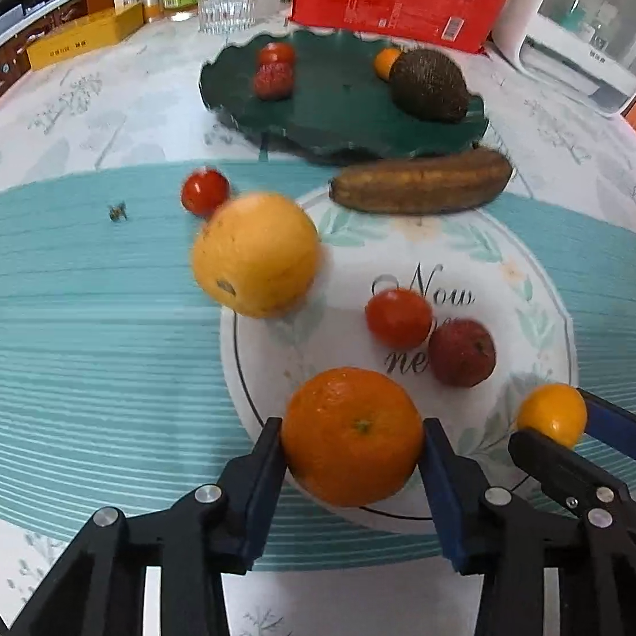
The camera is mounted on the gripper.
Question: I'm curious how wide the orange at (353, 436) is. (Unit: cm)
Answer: About 4.4 centimeters across.

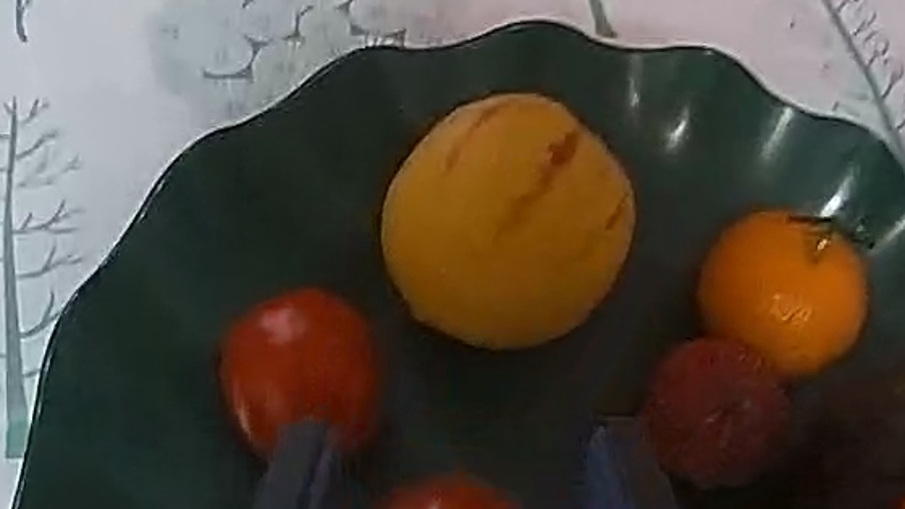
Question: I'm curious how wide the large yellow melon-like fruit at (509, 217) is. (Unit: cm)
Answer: About 5.0 centimeters across.

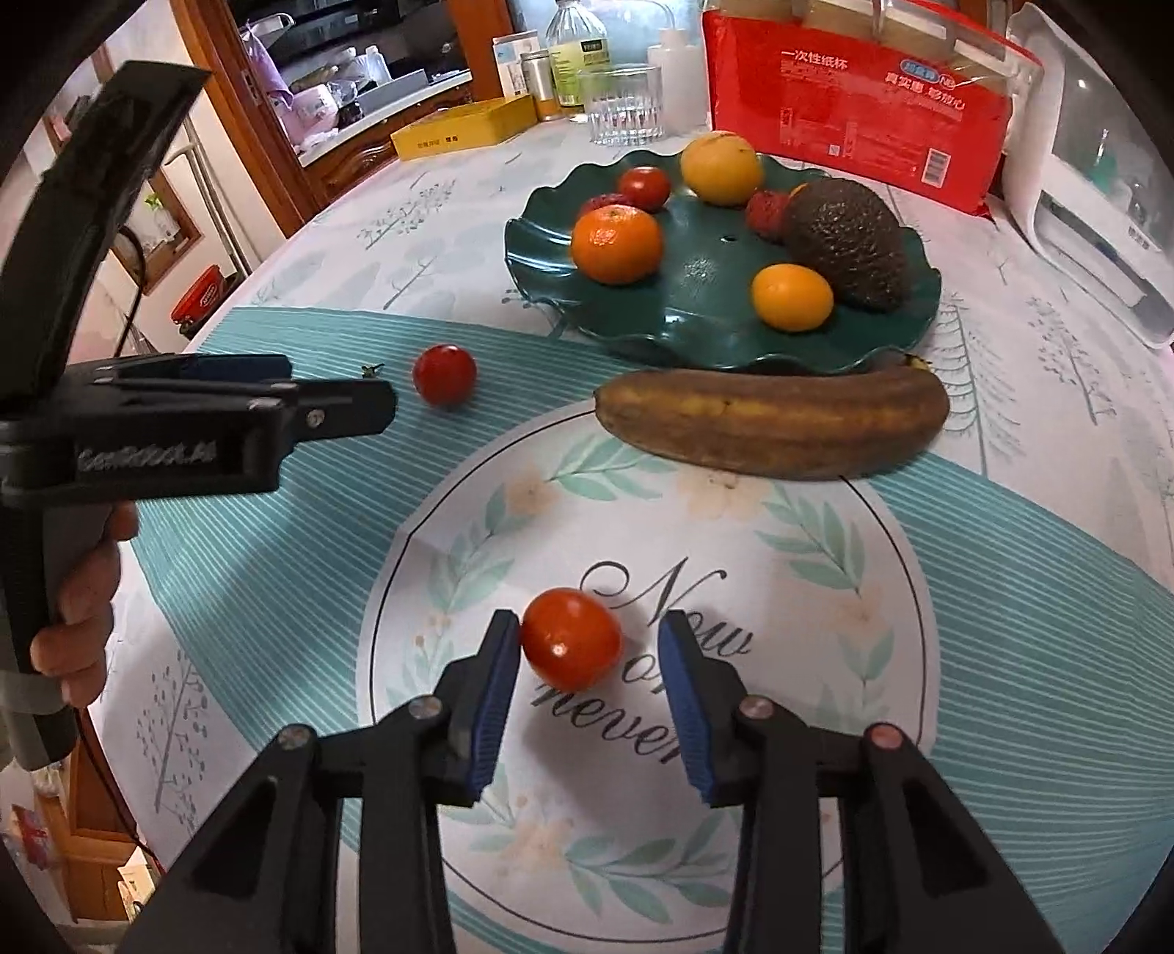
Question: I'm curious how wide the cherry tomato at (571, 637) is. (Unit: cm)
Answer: About 3.0 centimeters across.

